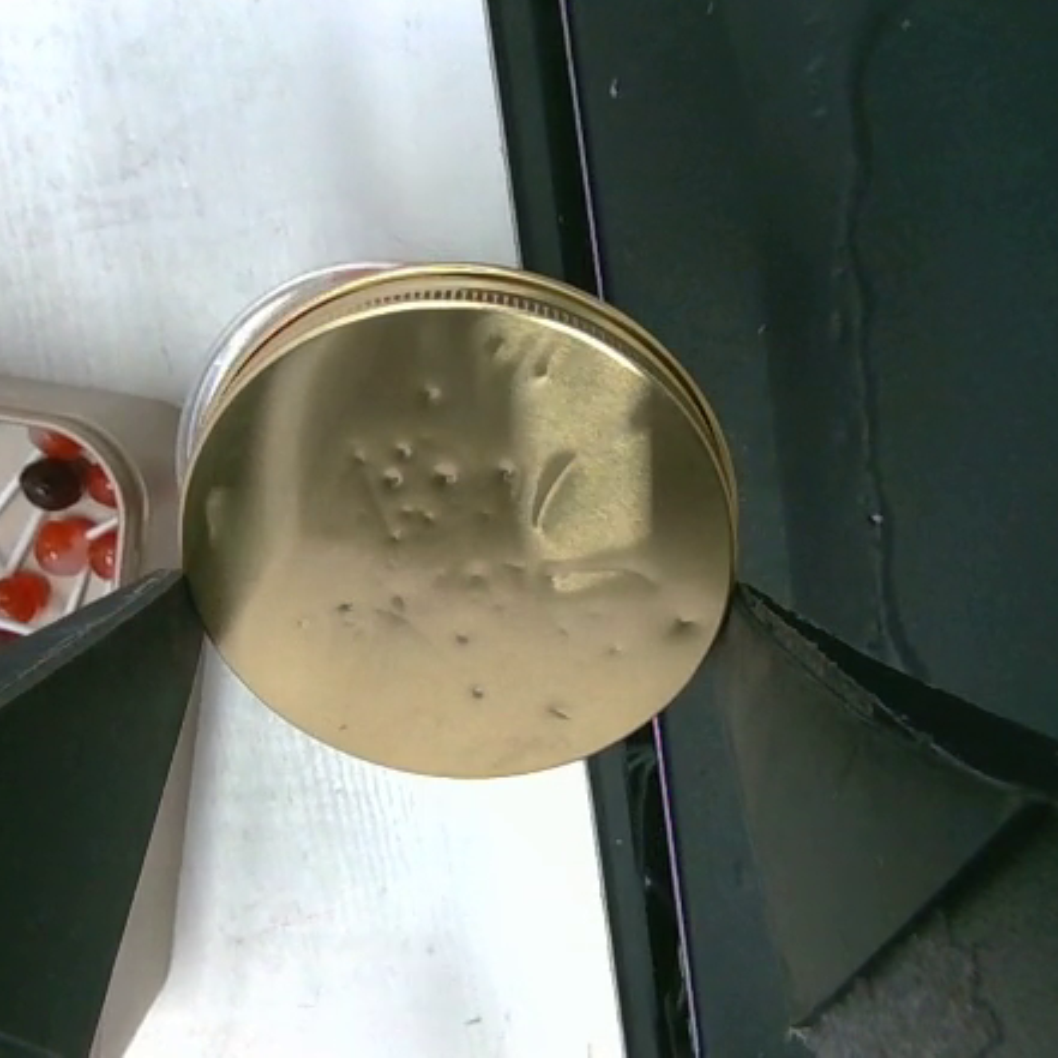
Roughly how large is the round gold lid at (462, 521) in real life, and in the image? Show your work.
Actual span ≈ 7.8 cm
Opposite edges: (183, 521), (735, 521)
Span in pixels = 735 − 183 = 552 px
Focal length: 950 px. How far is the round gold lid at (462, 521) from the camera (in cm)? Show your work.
Distance = focal length × actual span / span in pixels = 950 × 7.8 / 552 = 13.4 cm
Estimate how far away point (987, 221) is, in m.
0.237
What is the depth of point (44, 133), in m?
0.242
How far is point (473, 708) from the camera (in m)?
0.144
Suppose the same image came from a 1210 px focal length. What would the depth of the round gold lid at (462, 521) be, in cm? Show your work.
Distance = focal length × actual span / span in pixels = 1210 × 7.8 / 552 = 17.1 cm
